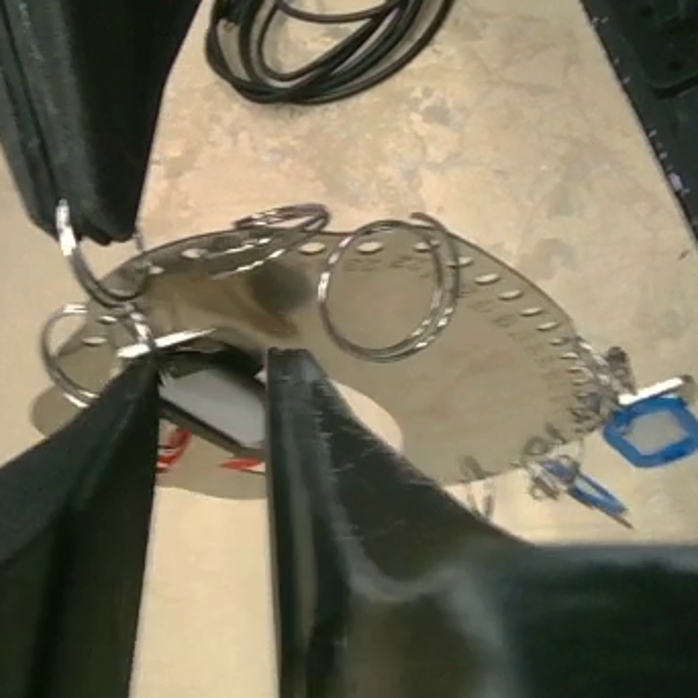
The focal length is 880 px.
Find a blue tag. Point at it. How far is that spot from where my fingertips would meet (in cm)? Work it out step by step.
Where the fingertips would meet: at (223, 368), depth ≈ 14.8 cm
Blue tag: at (656, 431), depth ≈ 36.0 cm
Ahead = object depth − fingertip depth = 36.0 − 14.8 = 21.2 cm
Right of the fingertips ≈ 16.7 cm
Down from the fingertips ≈ 6.1 cm
Total distance = √(ahead² + right² + down²) = √(21.2² + 16.7² + 6.1²) = 27.7 cm
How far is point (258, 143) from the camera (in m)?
0.58
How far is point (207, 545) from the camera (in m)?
0.46
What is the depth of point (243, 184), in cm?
56.8
